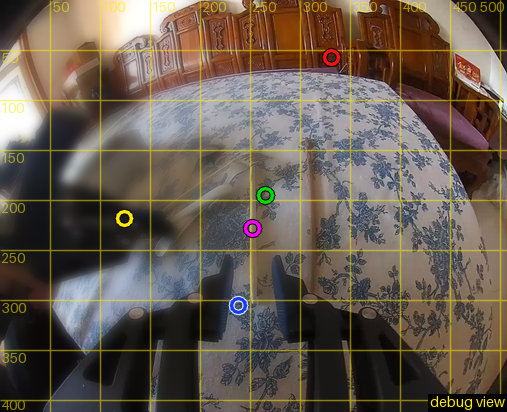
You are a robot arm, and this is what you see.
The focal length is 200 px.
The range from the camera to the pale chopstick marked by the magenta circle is one hundred eighty-one millimetres.
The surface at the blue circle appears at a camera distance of one hundred forty-three millimetres.
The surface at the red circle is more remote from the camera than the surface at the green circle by six hundred eighteen millimetres.
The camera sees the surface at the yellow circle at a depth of one hundred fifty-two millimetres.
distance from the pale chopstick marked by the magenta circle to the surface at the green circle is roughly forty-four millimetres
